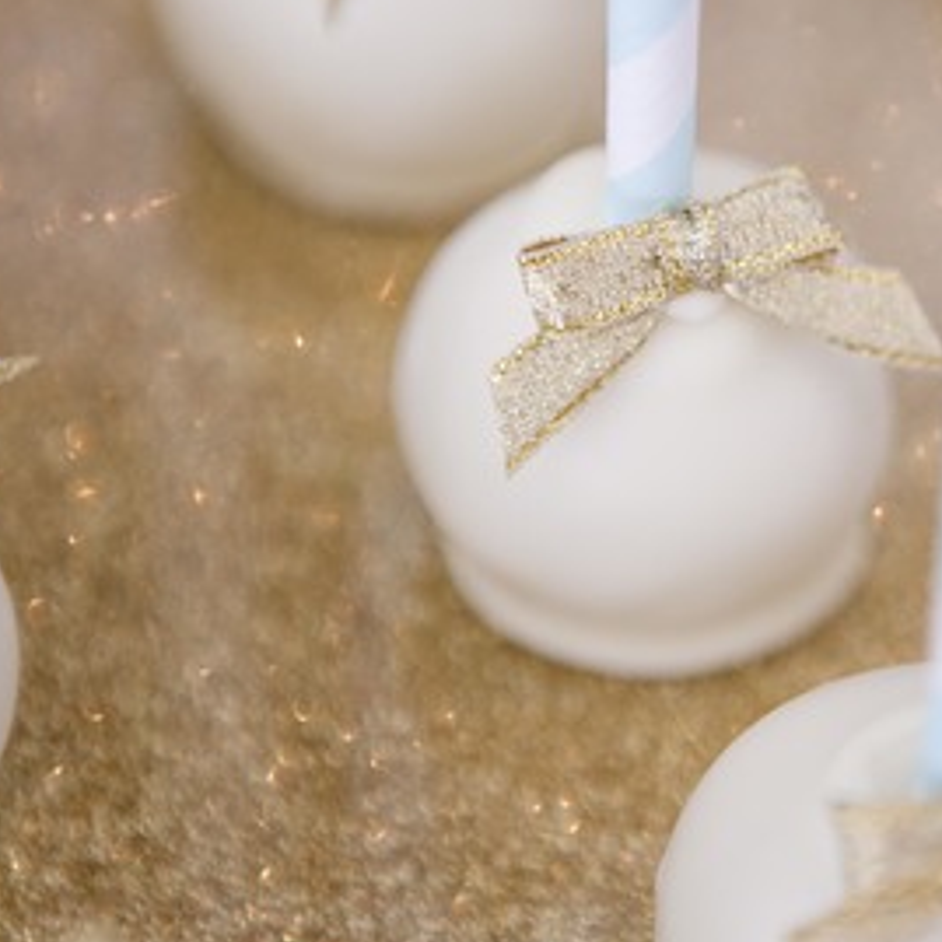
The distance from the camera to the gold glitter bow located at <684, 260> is 35 centimetres.
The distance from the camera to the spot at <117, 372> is 38 centimetres.
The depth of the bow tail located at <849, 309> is 36 centimetres.
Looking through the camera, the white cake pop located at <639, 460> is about 35 centimetres away.
